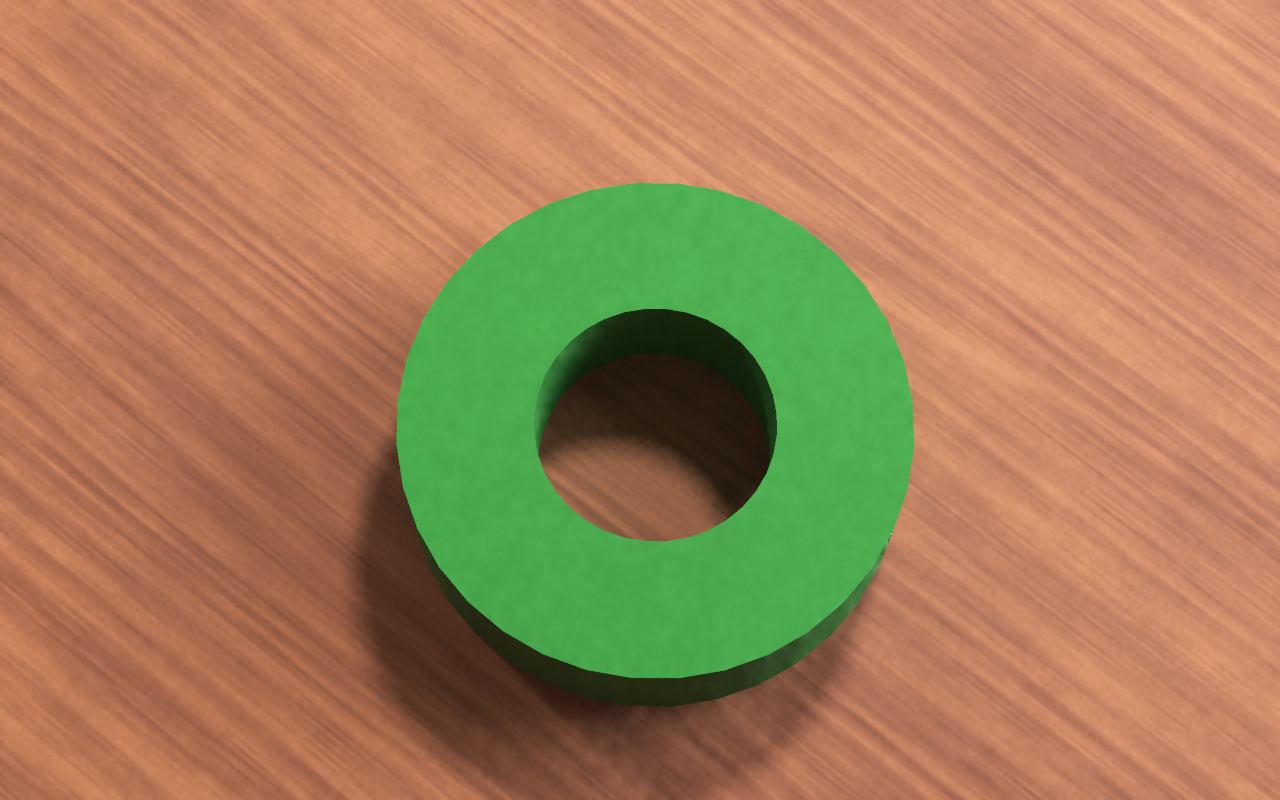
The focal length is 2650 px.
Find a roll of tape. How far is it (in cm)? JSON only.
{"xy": [710, 313], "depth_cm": 35.3}
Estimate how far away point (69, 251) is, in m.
0.375
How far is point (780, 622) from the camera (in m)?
0.341
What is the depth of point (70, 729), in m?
0.355
